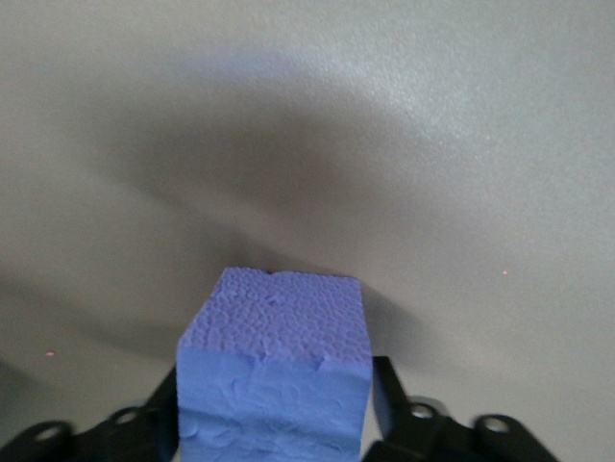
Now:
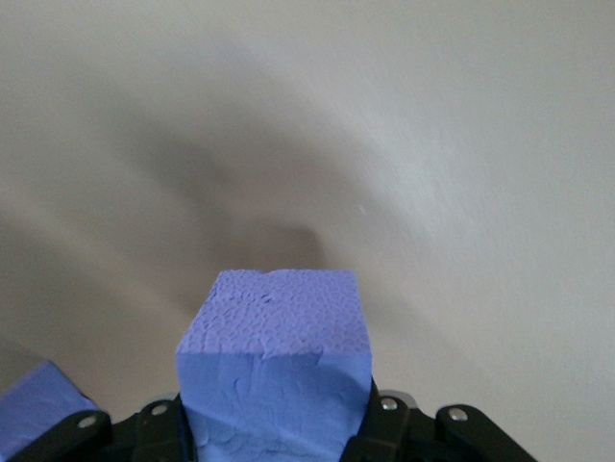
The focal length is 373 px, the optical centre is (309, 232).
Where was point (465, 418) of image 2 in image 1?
on the gripper
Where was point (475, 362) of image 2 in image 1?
[440, 85]
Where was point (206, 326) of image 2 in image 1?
moved
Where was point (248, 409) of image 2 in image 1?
moved
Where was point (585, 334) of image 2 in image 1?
out of view
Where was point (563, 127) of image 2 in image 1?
out of view
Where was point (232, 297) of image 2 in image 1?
moved
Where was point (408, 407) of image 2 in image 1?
on the gripper
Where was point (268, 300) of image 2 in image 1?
moved
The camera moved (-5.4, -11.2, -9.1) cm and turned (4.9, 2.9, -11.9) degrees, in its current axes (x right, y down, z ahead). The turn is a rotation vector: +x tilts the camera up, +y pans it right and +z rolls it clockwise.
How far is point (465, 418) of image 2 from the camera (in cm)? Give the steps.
In image 1: it moves with the camera, so can't triangulate
Depth ≈ 10.3 cm
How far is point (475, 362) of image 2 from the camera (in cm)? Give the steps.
In image 1: (440, 85)
Lens distortion: small
Without the rotation = (440, 85) rotated by (-4.9, -2.9, 11.9) degrees = (439, 149)
Parallax in y = 149 - 362 = -213 px
Pixels from centre = 149 - 232 = -83 px
Depth = (focal length · move down - pixels from centre · move ahead) / parallax = (373 · (-11.2) - (-83) · (-9.1)) / (-213) = (-4177.6 - 755.3) / (-213) = -4932.9 / (-213) = 23.2 cm
